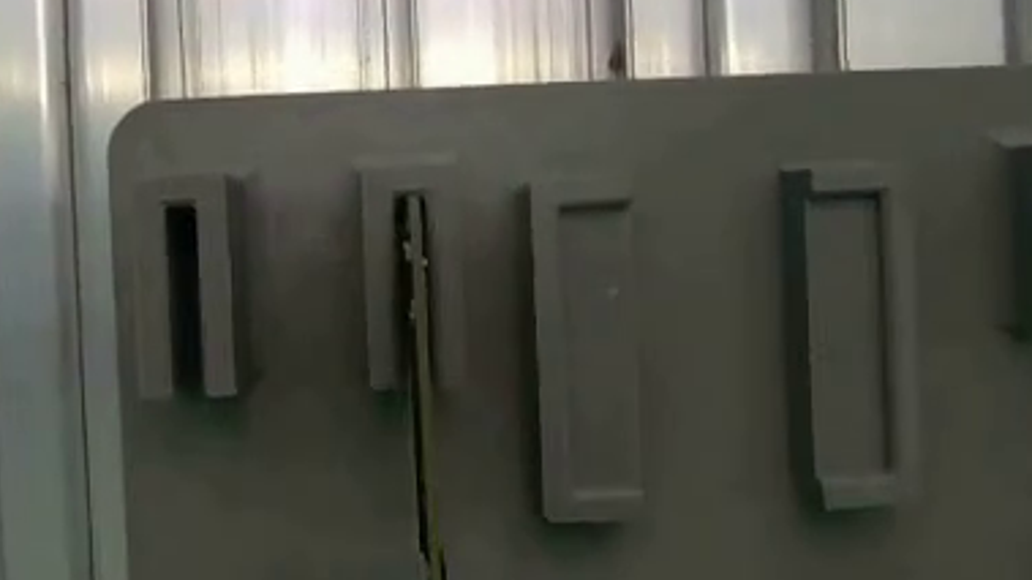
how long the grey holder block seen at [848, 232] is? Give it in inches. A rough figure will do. 2
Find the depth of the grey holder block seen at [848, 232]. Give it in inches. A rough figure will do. 7
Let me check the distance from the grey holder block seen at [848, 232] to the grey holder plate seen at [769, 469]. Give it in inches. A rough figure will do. 2
